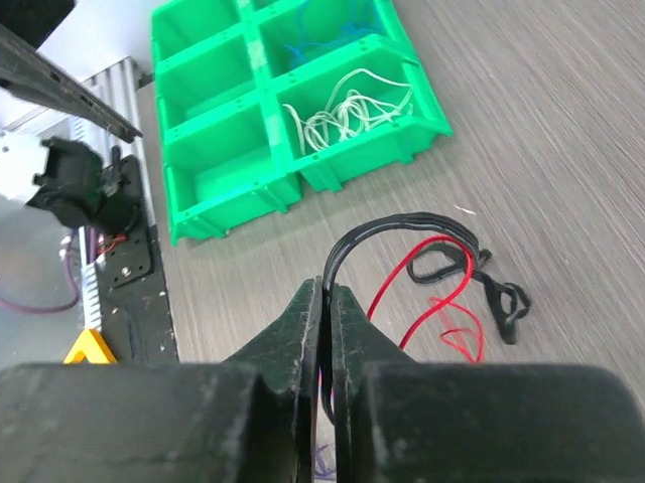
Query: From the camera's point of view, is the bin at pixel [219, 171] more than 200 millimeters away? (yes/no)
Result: Yes.
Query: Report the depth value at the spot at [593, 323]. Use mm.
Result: 394 millimeters.
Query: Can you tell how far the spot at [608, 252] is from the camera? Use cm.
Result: 41.0 centimeters.
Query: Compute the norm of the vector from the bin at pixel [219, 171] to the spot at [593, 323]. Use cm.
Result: 47.4 centimeters.
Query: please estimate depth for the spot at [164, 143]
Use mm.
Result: 545 millimeters.
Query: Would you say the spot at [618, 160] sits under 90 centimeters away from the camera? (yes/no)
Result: Yes.
